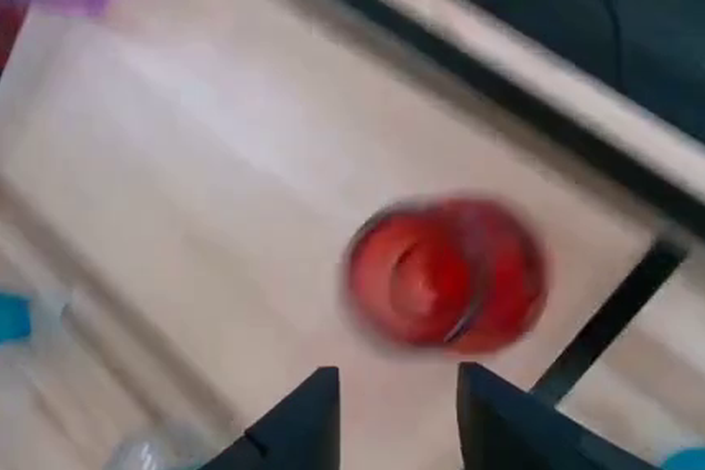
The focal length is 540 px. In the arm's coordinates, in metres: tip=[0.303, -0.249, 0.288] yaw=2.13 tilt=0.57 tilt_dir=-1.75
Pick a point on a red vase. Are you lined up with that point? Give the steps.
Red vase: pixel (446, 278)
Where the gripper would land: (509, 341)
Offset right in the image ≈ -0.004 m
Offset up in the image ≈ 0.025 m
Image right, in the arm's axes = (cos(yaw), sin(yaw)) = (cos(2.13), sin(2.13)) = (-0.531, 0.848)
Image up, in the arm's axes = (-sin(yaw), cos(yaw)) = (-0.848, -0.531)
Move = offset right × image right + offset up × image up = -0.004 × (-0.531, 0.848) + 0.025 × (-0.848, -0.531) = (-0.019, -0.017) m
New position = tip + move = (0.303, -0.249) + (-0.019, -0.017) = (0.284, -0.266) m
Length of the move = √((-0.019)² + (-0.017)²) = 0.025 m
Lined up (within 0.02 m)? 0.025 ≥ 0.02, so no
